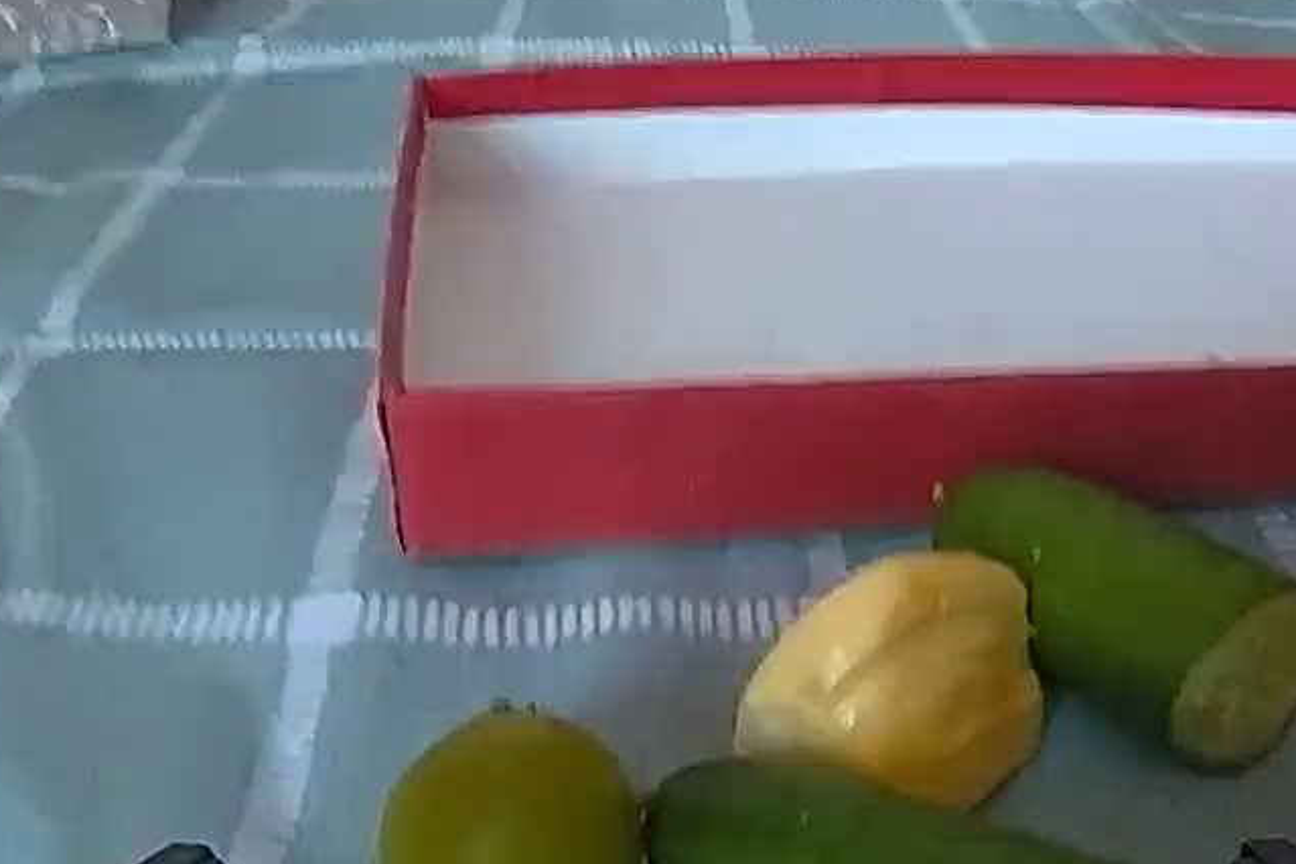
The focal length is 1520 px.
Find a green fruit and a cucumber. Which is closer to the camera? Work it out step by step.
Green fruit: at (506, 832), depth ≈ 18.1 cm
Cucumber: at (1193, 641), depth ≈ 21.7 cm
Compare the depths: 18.1 < 21.7
Closer: green fruit
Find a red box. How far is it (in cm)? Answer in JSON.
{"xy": [686, 303], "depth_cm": 35.5}
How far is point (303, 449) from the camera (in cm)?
30.4
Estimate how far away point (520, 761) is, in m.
0.187
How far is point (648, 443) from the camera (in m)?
0.258
